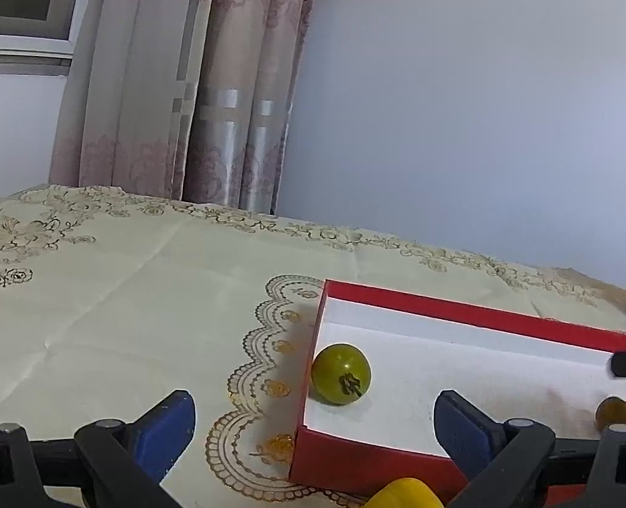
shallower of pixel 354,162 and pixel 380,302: Pixel 380,302.
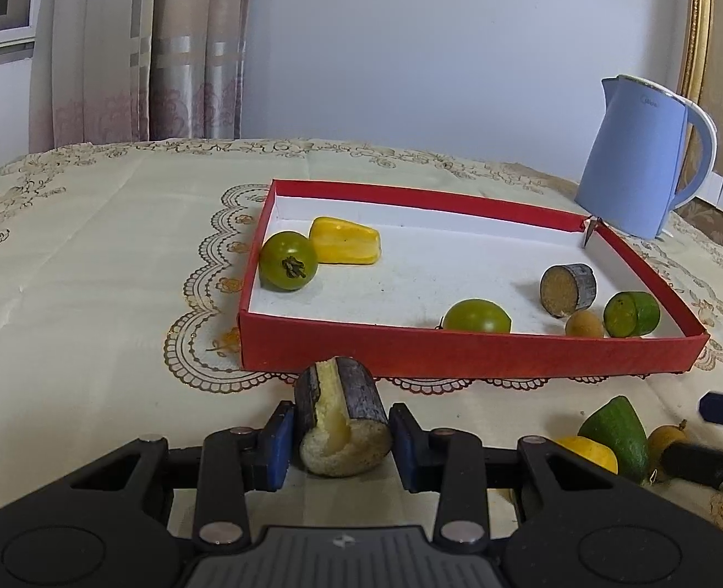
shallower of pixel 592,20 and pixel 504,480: Pixel 504,480.
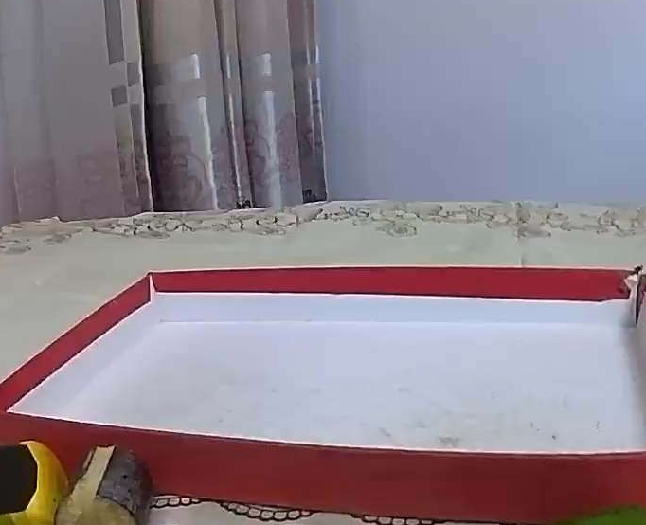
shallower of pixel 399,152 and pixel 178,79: Pixel 178,79.
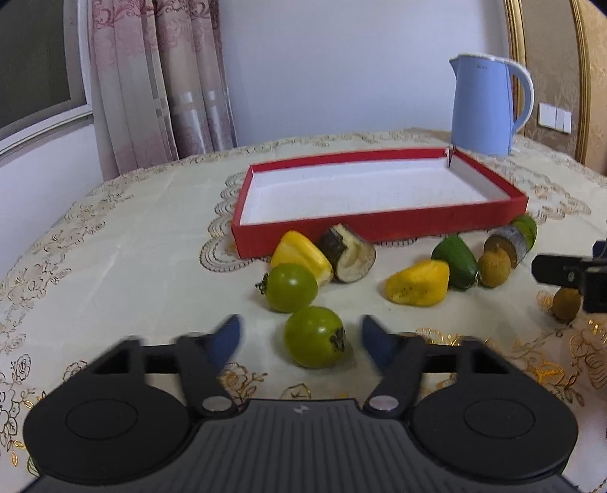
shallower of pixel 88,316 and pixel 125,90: Pixel 88,316.
